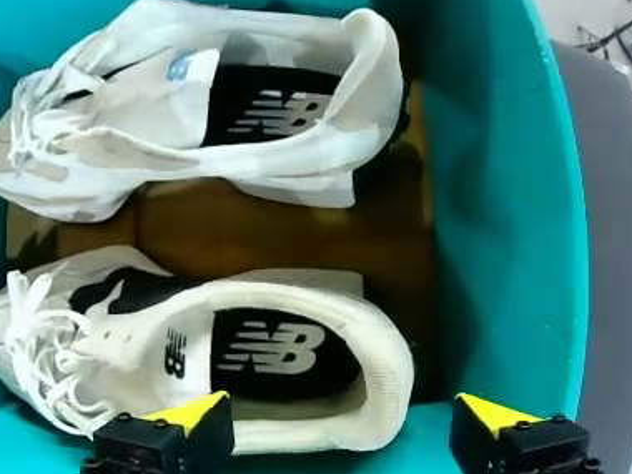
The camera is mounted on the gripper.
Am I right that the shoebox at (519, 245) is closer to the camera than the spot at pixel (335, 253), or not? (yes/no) yes
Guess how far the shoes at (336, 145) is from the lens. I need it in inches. 5.7
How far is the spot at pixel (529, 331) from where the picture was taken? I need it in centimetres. 12.7
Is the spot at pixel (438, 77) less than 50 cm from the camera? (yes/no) yes
